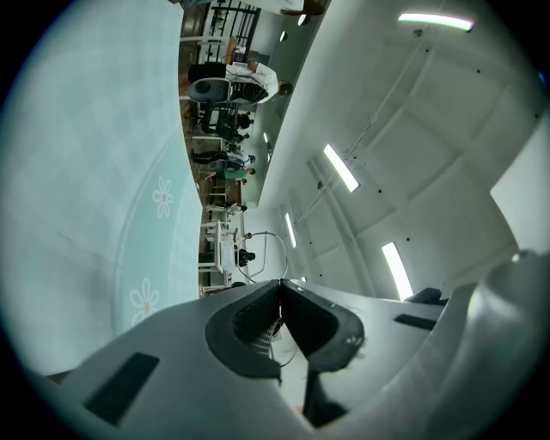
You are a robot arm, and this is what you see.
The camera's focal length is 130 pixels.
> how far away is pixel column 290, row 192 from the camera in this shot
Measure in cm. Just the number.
540.2
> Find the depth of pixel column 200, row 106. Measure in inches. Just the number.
78.8
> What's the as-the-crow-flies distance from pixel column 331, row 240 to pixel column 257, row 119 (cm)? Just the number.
604.4
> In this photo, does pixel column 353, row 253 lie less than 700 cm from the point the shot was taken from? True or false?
True.
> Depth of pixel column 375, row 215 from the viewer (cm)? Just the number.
239.5
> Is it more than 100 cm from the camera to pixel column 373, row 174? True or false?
True.
